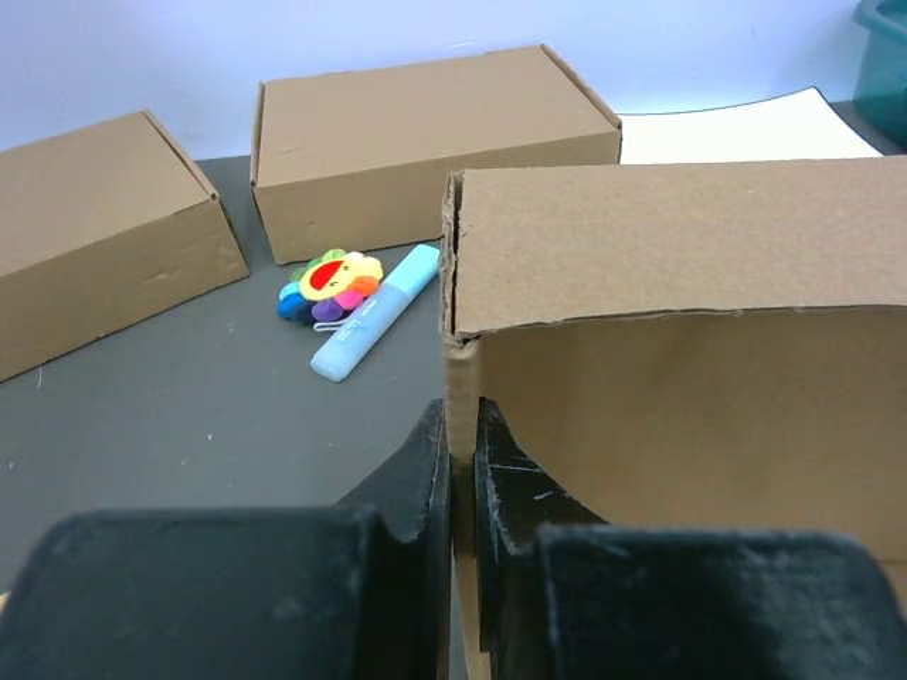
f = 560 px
The flower toy at pixel (322, 293) is roughly 7.3 centimeters across.
The distance from the camera to the box at pixel (357, 149) is 38.7 centimeters.
In camera coordinates, the blue marker at pixel (401, 286) has a depth of 35.2 centimeters.
